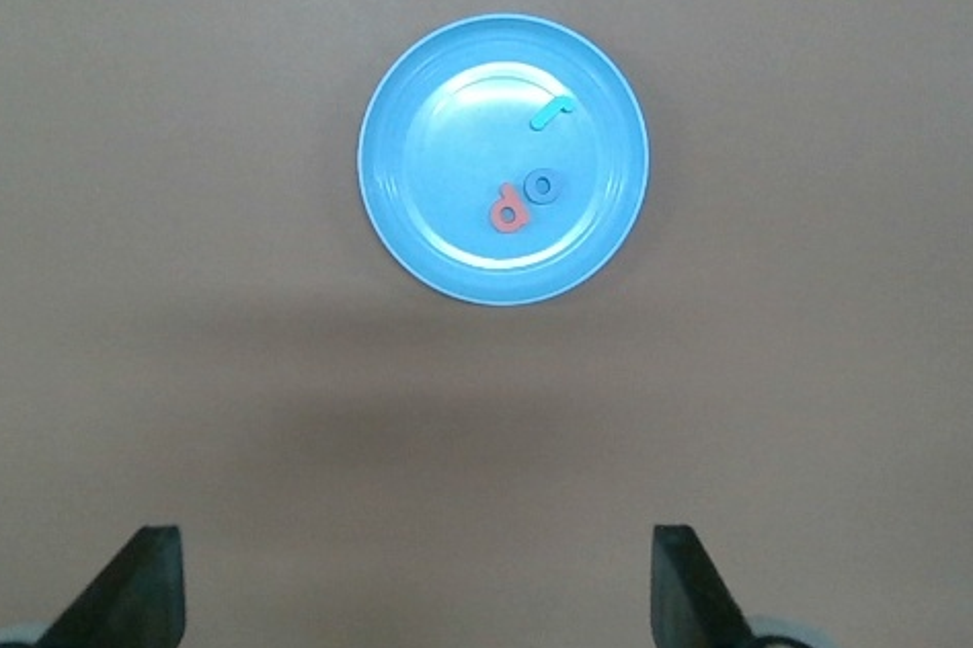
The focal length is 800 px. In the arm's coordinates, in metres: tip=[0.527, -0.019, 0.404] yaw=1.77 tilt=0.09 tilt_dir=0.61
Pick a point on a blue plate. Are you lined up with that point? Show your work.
Blue plate: pixel (501, 140)
Going straight down, the gripper lands at: (435, 233)
Gap right in the image ≈ 0.049 m
Gap up in the image ≈ 0.064 m
Image right, in the arm's axes = (cos(yaw), sin(yaw)) = (cos(1.77), sin(1.77)) = (-0.198, 0.980)
Image up, in the arm's axes = (-sin(yaw), cos(yaw)) = (-0.980, -0.198)
Move = gap right × image right + gap up × image up = 0.049 × (-0.198, 0.980) + 0.064 × (-0.980, -0.198) = (-0.072, 0.035) m
Goal = tip + move = (0.527, -0.019) + (-0.072, 0.035) = (0.455, 0.016) m
Length of the move = √((-0.072)² + 0.035²) = 0.080 m
Lined up (within 0.02 m)? 0.080 ≥ 0.02, so no
